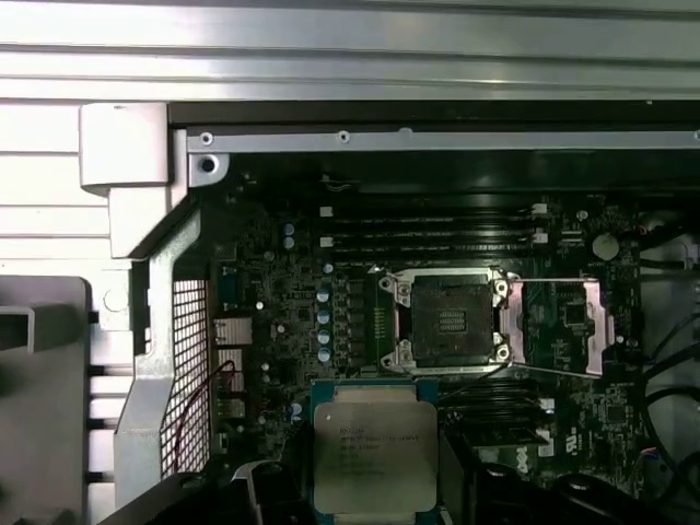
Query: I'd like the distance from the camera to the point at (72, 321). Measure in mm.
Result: 314
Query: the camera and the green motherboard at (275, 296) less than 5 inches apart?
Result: No.
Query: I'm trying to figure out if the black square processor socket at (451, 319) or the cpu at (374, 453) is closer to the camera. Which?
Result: cpu
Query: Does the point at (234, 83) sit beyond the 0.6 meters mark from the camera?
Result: No.
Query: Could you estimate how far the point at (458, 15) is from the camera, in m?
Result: 0.335
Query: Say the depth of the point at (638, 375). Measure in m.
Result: 0.316
